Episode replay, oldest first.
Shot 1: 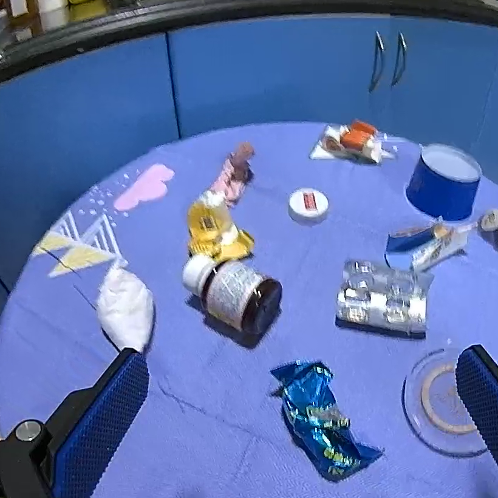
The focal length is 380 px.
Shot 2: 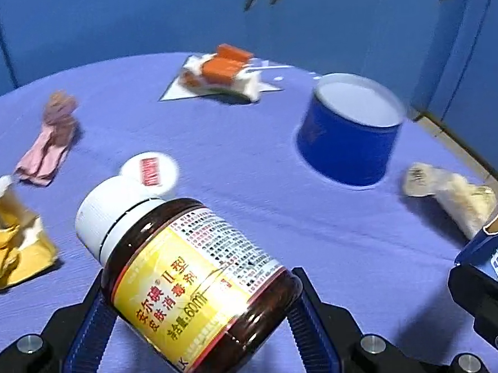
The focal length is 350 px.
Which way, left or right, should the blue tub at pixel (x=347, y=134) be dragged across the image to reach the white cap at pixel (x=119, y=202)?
Left.
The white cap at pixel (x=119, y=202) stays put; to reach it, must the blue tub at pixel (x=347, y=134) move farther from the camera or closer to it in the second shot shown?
Closer.
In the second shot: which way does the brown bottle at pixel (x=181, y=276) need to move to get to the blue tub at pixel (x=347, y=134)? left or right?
Right.
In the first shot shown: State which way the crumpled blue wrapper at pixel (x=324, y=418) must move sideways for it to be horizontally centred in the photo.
Left.
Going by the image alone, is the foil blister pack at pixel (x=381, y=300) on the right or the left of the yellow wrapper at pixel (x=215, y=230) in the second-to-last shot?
Right.
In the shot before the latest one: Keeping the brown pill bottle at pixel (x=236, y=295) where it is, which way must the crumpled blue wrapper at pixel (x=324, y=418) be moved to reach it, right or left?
Left.
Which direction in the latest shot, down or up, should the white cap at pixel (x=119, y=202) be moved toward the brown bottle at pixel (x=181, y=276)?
Down.
